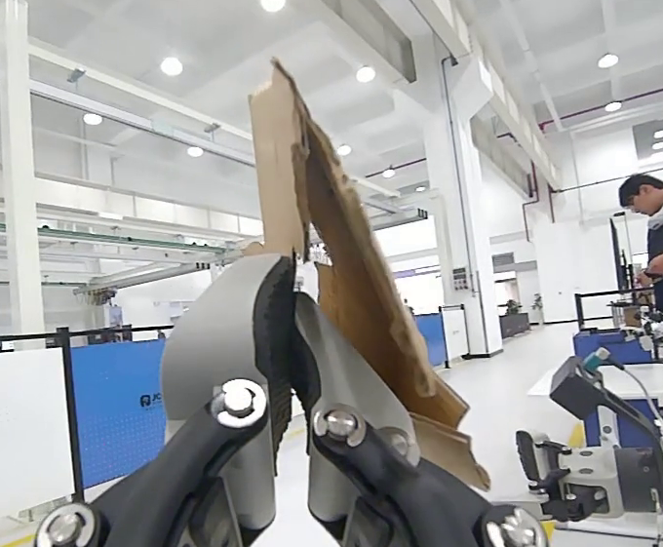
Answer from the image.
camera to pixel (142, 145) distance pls 19.1 ft.
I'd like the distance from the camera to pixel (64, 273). 18.7 ft.
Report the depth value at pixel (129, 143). 18.8 ft.
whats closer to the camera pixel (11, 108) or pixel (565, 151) Pixel (11, 108).
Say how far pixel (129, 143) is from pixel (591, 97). 23.2 ft.
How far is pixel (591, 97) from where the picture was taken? 25.6 ft.
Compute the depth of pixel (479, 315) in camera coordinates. 22.4 ft.
